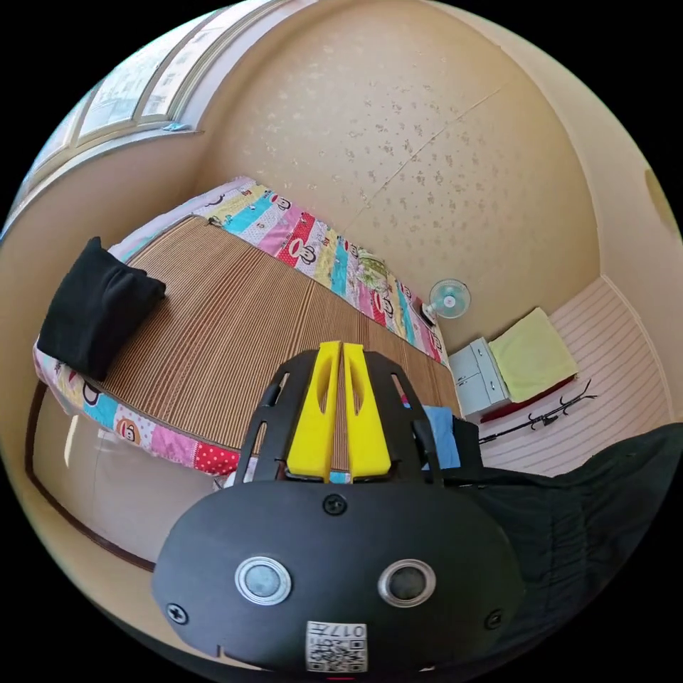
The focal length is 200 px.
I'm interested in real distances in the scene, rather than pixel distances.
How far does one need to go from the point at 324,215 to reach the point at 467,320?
166.5 cm

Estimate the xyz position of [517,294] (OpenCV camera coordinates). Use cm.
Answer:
(172.3, -53.9, 151.6)

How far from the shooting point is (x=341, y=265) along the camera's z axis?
1.070m

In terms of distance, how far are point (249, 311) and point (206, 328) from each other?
14.3 cm

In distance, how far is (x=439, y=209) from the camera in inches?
42.74

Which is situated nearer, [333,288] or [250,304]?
[250,304]

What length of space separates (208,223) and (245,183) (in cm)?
61.1

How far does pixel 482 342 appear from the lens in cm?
191.6

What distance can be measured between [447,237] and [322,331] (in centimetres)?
124.2

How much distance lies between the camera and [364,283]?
1.143 meters

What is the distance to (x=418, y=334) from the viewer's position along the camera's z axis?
4.154 feet

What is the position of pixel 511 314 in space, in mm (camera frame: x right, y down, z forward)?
(1808, -377, 1707)

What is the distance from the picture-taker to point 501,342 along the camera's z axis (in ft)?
6.011

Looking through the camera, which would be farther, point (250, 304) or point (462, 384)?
point (462, 384)

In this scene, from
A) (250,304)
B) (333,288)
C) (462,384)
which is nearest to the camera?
(250,304)

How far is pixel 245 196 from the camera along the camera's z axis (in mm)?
827

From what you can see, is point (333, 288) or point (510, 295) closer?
point (333, 288)

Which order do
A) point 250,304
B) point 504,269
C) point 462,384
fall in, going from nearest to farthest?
1. point 250,304
2. point 504,269
3. point 462,384

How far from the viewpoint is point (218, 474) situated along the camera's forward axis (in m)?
0.321

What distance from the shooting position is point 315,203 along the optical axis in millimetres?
1108

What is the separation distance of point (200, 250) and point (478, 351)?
7.936ft

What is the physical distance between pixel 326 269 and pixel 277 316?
45.6cm

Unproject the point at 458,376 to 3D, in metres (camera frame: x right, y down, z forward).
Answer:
(1.243, 0.297, 1.986)
